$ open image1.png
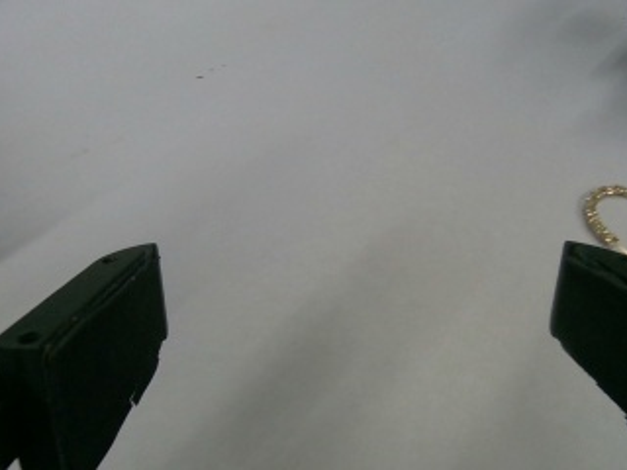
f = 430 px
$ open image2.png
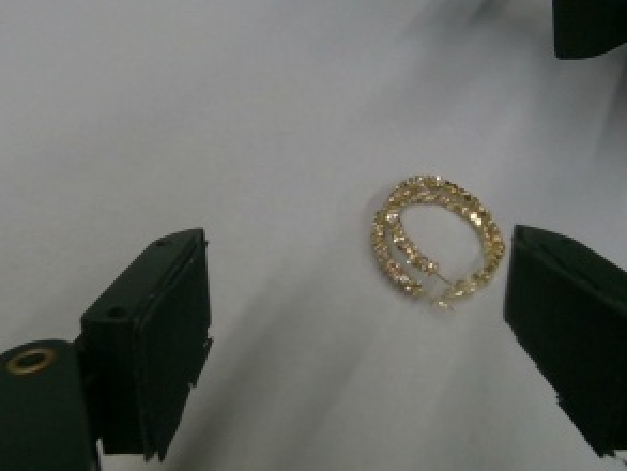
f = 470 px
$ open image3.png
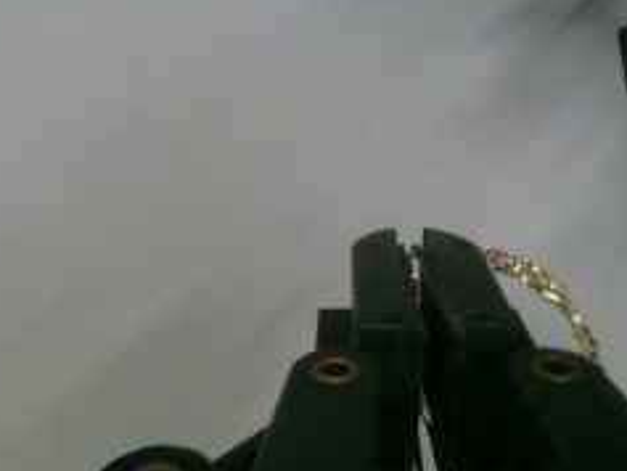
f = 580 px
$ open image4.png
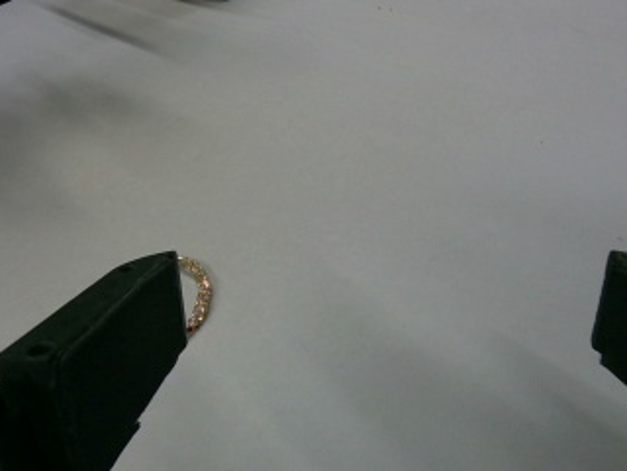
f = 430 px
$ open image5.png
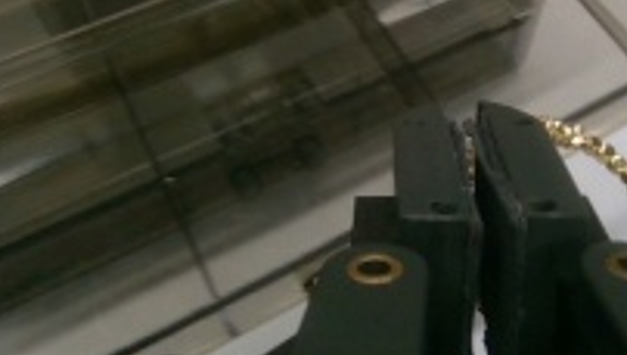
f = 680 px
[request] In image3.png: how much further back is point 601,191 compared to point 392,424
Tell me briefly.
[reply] 11.2 centimeters more distance.
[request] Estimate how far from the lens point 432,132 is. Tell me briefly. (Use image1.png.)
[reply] 23.4 centimeters, roughly.
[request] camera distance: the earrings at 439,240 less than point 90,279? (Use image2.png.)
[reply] no
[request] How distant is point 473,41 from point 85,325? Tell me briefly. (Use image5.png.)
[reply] They're about 17.2 centimeters apart.
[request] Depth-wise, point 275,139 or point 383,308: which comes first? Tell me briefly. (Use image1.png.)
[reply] That's point 383,308.
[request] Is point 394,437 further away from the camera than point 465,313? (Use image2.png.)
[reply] no
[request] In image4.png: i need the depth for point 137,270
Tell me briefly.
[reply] 8.3 centimeters or so.
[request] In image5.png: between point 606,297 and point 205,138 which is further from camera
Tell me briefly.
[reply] It would be point 205,138.
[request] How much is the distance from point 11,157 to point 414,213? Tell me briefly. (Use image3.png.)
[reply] My estimate is 12.8 centimeters.
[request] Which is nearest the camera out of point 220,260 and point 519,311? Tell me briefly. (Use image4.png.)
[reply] Should be point 519,311.
